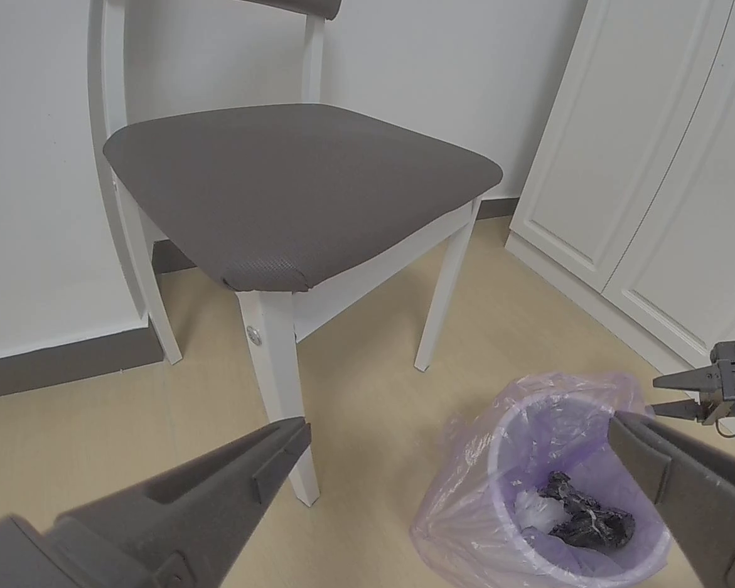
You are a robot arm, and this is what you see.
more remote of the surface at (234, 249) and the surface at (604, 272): The surface at (604, 272).
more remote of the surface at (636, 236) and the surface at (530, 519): The surface at (636, 236).
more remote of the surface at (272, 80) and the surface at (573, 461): The surface at (272, 80).
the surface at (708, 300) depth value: 0.510 m.
